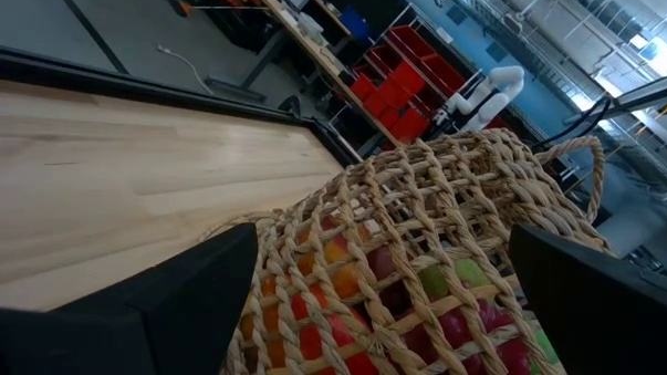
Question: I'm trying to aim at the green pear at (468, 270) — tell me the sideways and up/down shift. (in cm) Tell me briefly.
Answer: Shift 5.4 cm right and 6.4 cm down.

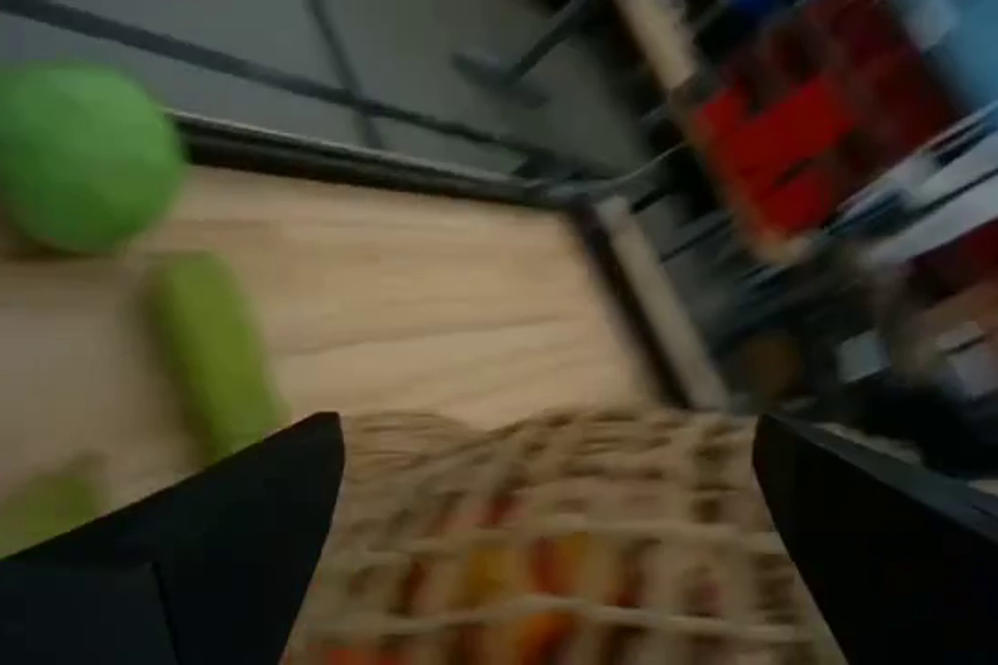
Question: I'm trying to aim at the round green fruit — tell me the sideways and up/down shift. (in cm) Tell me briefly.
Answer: Shift 18.6 cm left and 5.2 cm up.

